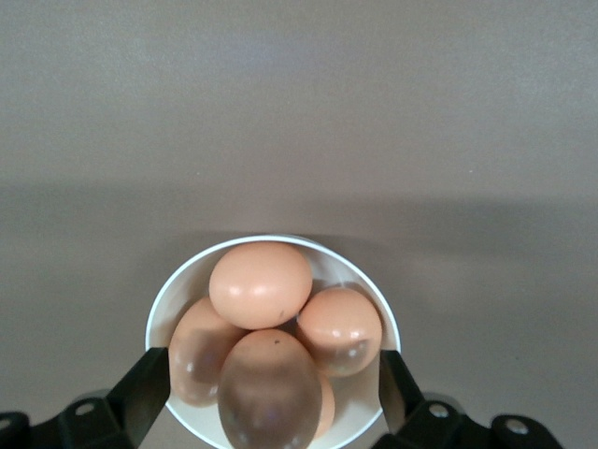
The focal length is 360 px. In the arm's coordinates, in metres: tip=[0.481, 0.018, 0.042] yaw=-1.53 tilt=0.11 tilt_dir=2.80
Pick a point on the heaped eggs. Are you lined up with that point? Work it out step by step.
Heaped eggs: at (270, 351)
Spot straight below the gripper: (277, 357)
Error right in the picture ≈ -0.002 m
Error up in the picture ≈ 0.010 m
Picture right, in the arm's axes = (cos(yaw), sin(yaw)) = (cos(-1.53), sin(-1.53)) = (0.041, -0.999)
Picture up, in the arm's axes = (-sin(yaw), cos(yaw)) = (0.999, 0.041)
Move = error right × picture right + error up × picture up = -0.002 × (0.041, -0.999) + 0.010 × (0.999, 0.041) = (0.010, 0.002) m
Target = tip + move = (0.481, 0.018) + (0.010, 0.002) = (0.491, 0.020) m
Length of the move = √(0.010² + 0.002²) = 0.010 m
Lined up (within 0.02 m)? 0.010 < 0.02, so yes
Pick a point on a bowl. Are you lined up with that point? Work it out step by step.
Bowl: at (177, 290)
Spot straight below the gripper: (277, 357)
Error right in the picture ≈ -0.048 m
Error up in the picture ≈ 0.027 m
Picture right, in the arm's axes = (cos(yaw), sin(yaw)) = (cos(-1.53), sin(-1.53)) = (0.041, -0.999)
Picture up, in the arm's axes = (-sin(yaw), cos(yaw)) = (0.999, 0.041)
Move = error right × picture right + error up × picture up = -0.048 × (0.041, -0.999) + 0.027 × (0.999, 0.041) = (0.025, 0.049) m
Target = tip + move = (0.481, 0.018) + (0.025, 0.049) = (0.506, 0.067) m
Length of the move = √(0.025² + 0.049²) = 0.055 m
Lined up (within 0.02 m)? 0.055 ≥ 0.02, so no
